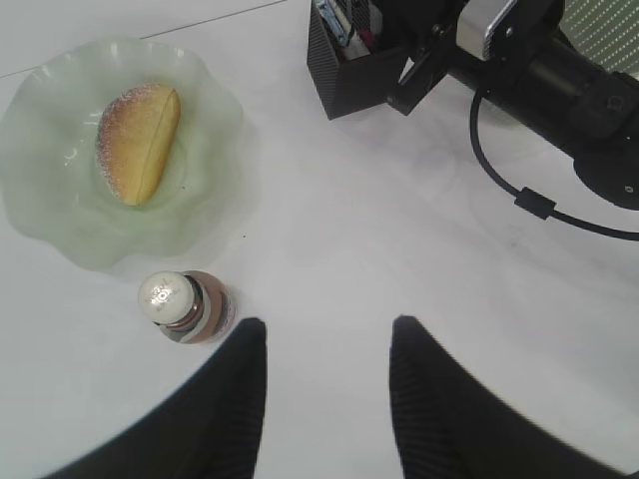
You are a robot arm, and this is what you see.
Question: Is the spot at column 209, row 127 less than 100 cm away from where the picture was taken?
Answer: yes

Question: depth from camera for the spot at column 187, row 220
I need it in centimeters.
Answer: The estimated depth of the spot at column 187, row 220 from the camera is 46.4 cm.

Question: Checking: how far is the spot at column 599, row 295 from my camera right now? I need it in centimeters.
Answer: Relative to the camera, the spot at column 599, row 295 sits at a depth of 49.1 cm.

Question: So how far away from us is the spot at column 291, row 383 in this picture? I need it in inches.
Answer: The camera sees the spot at column 291, row 383 at a depth of 17.8 in.

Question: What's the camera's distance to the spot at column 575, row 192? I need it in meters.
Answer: Relative to the camera, the spot at column 575, row 192 sits at a depth of 0.517 m.

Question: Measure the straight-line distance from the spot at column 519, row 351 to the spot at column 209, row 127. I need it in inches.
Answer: The actual distance between the spot at column 519, row 351 and the spot at column 209, row 127 is close to 14.6 in.

